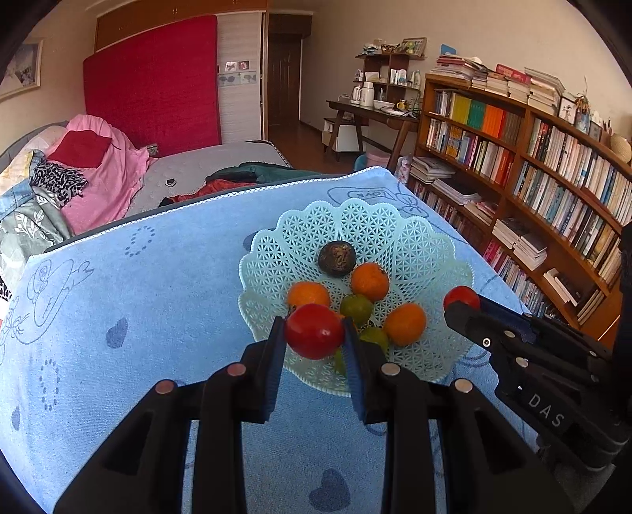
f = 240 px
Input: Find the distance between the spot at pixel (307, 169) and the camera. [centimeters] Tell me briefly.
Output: Close to 249.0 centimetres.
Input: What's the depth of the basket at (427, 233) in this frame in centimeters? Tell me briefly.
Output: 25.1 centimetres from the camera.
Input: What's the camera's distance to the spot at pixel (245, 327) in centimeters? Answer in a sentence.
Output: It's about 22.0 centimetres away.
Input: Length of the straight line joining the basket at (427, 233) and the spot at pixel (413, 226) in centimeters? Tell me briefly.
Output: Roughly 1.9 centimetres.
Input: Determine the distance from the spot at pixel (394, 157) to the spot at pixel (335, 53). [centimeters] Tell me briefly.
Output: 246.8 centimetres or so.
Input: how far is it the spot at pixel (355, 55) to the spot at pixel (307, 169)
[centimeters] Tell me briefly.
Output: Roughly 168.2 centimetres.
